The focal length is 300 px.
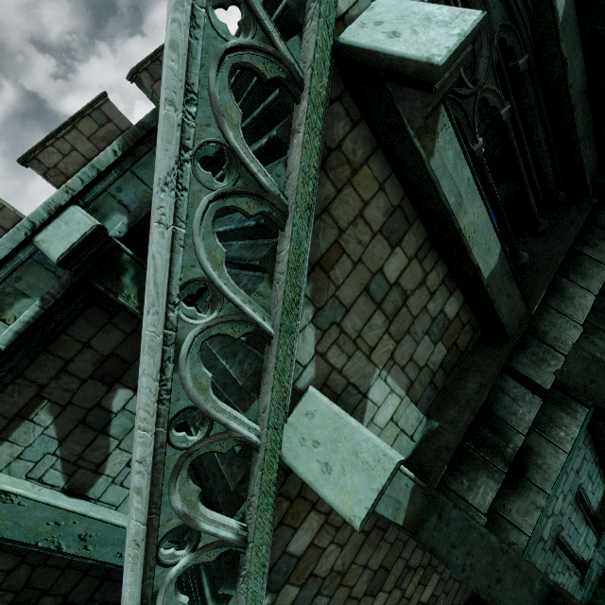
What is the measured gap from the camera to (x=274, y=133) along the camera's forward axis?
2766 mm

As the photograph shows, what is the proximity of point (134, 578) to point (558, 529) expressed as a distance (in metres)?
6.82

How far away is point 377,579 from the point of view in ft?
14.8

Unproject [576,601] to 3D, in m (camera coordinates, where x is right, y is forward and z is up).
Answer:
(3.31, 3.66, -3.62)

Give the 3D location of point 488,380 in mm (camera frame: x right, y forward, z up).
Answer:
(2718, 4426, -1141)

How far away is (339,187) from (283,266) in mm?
1079

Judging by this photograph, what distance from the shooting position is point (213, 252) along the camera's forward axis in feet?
8.20

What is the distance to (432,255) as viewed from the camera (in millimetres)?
4035

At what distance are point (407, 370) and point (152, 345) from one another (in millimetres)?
3243

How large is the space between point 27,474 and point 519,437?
22.9 ft

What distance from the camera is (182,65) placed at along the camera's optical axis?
2057 millimetres

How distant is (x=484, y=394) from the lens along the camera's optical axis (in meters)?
4.41

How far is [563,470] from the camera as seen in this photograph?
4.38 meters

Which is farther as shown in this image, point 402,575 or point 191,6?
point 402,575

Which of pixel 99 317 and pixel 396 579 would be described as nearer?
pixel 99 317

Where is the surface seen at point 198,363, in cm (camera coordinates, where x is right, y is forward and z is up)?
(-89, 258, -52)

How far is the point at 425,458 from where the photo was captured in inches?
167

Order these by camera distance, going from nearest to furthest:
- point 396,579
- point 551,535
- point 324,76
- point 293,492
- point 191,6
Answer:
point 191,6, point 324,76, point 293,492, point 396,579, point 551,535

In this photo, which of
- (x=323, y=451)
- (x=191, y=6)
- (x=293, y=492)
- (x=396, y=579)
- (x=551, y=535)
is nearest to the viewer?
(x=191, y=6)

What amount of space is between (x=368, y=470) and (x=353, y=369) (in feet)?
3.58

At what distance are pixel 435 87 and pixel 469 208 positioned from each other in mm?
1572

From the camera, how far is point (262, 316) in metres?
2.81

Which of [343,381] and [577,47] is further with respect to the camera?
[577,47]
